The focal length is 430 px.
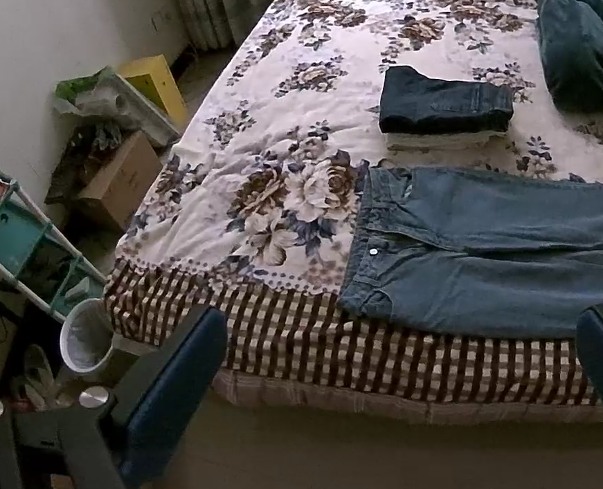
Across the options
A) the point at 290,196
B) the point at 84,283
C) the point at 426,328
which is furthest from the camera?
the point at 84,283

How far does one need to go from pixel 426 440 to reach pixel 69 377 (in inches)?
47.71

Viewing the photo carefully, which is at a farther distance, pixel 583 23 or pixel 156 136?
pixel 156 136

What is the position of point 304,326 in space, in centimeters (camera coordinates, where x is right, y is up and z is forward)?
(0.2, -17.2, 87.2)

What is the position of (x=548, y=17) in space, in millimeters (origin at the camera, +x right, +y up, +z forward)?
(825, 773, 1104)

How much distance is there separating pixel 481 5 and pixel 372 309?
1409mm

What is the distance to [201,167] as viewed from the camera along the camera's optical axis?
1272mm

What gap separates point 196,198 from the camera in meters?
1.19

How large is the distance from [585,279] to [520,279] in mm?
155

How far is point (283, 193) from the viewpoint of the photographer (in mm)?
1100

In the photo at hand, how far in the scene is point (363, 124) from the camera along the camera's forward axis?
116.9 centimetres

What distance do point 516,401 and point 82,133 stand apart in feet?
6.47

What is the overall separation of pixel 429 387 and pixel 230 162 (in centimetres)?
83.5

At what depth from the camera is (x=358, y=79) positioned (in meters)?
1.30

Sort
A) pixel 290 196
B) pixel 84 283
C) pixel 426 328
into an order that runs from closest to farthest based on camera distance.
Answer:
pixel 426 328 → pixel 290 196 → pixel 84 283

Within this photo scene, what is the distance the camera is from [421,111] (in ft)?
3.38

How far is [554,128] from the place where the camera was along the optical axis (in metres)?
1.01

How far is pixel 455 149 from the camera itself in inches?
41.06

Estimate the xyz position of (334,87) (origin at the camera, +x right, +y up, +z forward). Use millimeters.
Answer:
(98, 512, 1310)

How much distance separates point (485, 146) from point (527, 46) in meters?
0.59

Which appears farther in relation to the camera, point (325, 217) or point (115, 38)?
point (115, 38)

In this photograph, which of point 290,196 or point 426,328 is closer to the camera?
point 426,328

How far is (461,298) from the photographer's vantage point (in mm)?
806
